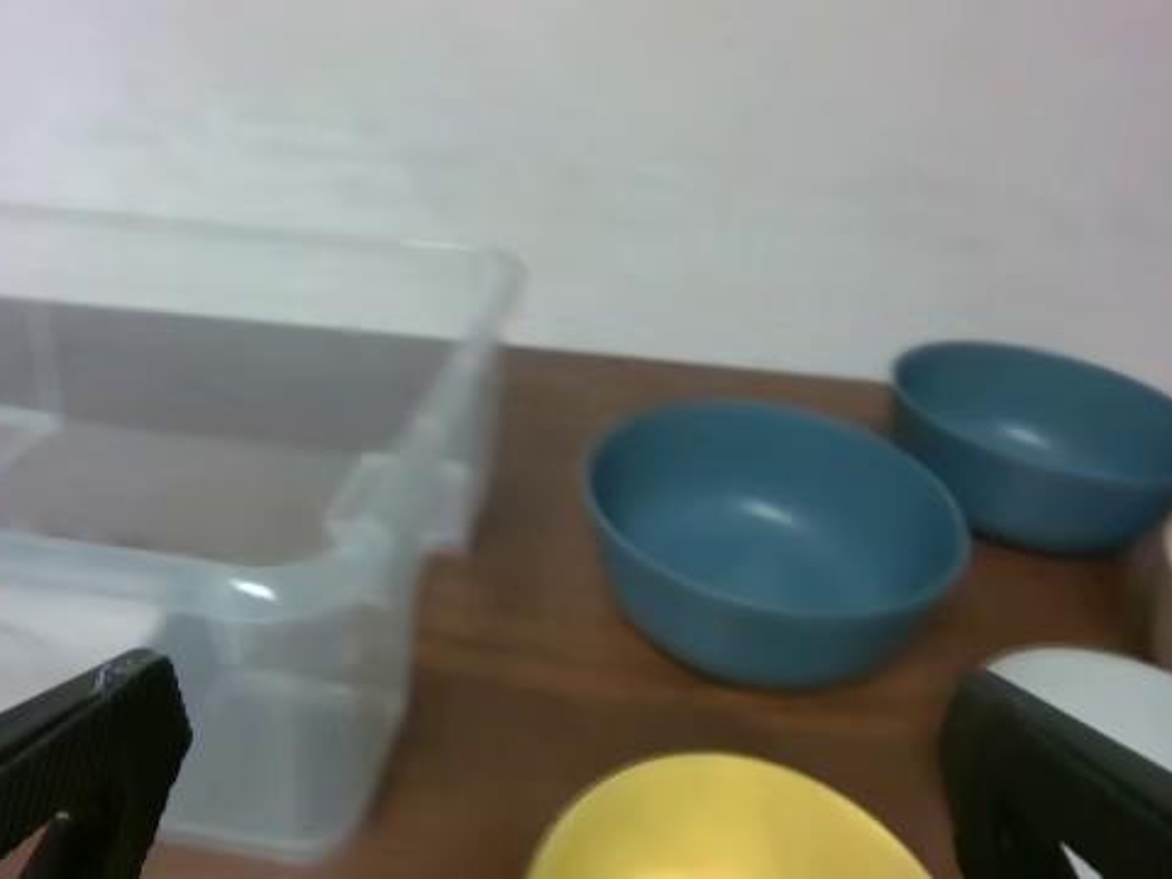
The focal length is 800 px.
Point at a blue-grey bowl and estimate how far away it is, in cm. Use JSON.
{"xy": [782, 533], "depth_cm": 42.4}
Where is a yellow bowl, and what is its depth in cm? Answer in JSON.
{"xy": [694, 816], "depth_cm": 25.4}
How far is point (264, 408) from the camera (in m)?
0.475
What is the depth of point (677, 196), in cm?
55.4
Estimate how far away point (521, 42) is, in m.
0.522
